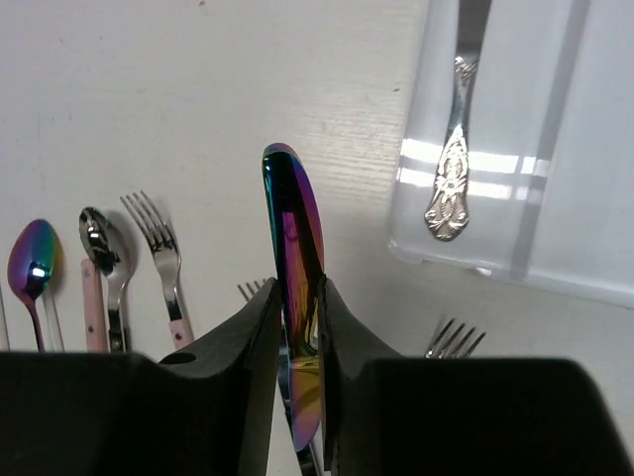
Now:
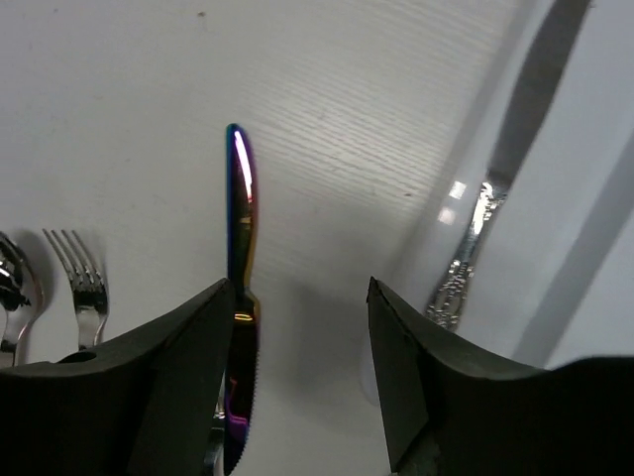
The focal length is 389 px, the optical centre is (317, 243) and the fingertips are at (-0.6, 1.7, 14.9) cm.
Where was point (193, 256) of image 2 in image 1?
[236, 195]
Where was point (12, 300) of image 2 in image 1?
[108, 263]
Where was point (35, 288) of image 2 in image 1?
[122, 249]
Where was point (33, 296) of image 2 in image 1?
[121, 255]
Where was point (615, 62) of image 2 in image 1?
out of view
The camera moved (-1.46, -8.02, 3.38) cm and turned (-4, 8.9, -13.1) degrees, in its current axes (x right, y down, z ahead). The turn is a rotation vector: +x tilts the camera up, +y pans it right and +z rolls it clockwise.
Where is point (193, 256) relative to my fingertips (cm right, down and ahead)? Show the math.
Match in image 1: (236, 195)
Lens distortion: small
Corrected for the turn = (236, 195) rotated by (4, -8.9, 13.1) degrees = (187, 139)
Disparity in y = 139 - 256 = -117 px
Pixels from centre = 139 - 243 = -104 px
Depth = (focal length * move down - pixels from centre * move ahead) / disparity = (389 * (-8.02) - (-104) * 3.38) / (-117) = (-3119.78 - (-351.52)) / (-117) = -2768.26 / (-117) = 23.7 cm
Right of the camera = (x - centre x) * depth / focal length = (193 - 317) * 23.7 / 389 = -7.6 cm
Down from the camera = (y - centre y) * depth / focal length = (256 - 243) * 23.7 / 389 = 0.8 cm
From the fingertips = (right, down, depth) - fingertips = (-7.6, 0.8, 23.7) - (-0.6, 1.7, 14.9) = (-7.0, -0.9, 8.8) cm
Would closing now pinch that exact spot? no
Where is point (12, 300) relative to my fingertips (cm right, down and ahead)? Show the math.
Match in image 1: (108, 263)
Lens distortion: small
Corrected for the turn = (108, 263) rotated by (4, -8.9, 13.1) degrees = (26, 176)
Disparity in y = 176 - 300 = -124 px
Pixels from centre = 176 - 243 = -67 px
Depth = (focal length * move down - pixels from centre * move ahead) / disparity = (389 * (-8.02) - (-67) * 3.38) / (-124) = (-3119.78 - (-226.46)) / (-124) = -2893.32 / (-124) = 23.3 cm
Right of the camera ~ -18.5 cm
Down from the camera ~ 3.5 cm
From the fingertips = (right, down, depth) - fingertips = (-18.5, 3.5, 23.3) - (-0.6, 1.7, 14.9) = (-17.9, 1.8, 8.4) cm
Would closing now pinch that exact spot? no
